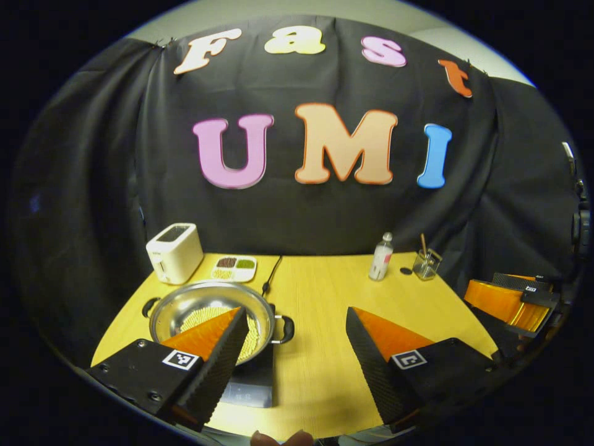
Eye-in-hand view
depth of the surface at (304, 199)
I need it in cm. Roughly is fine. About 69 centimeters.
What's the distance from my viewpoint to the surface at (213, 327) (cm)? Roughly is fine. About 10 centimeters.
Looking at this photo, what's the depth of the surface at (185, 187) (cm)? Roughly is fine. About 66 centimeters.
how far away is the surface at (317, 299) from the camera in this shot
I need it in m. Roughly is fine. About 0.56 meters.
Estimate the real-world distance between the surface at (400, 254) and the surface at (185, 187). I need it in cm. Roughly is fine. About 96 centimeters.
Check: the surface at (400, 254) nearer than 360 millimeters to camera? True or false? False.
